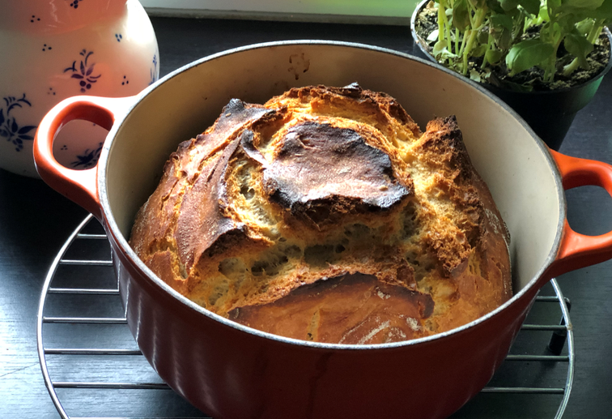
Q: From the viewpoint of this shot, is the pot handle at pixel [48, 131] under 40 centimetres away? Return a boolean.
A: false
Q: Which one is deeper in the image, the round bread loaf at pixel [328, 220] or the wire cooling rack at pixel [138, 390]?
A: the wire cooling rack
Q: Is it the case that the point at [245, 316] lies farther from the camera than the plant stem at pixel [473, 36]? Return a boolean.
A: false
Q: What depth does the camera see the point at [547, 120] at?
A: around 60.8 centimetres
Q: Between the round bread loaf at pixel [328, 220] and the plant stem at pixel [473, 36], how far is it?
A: around 20.4 centimetres
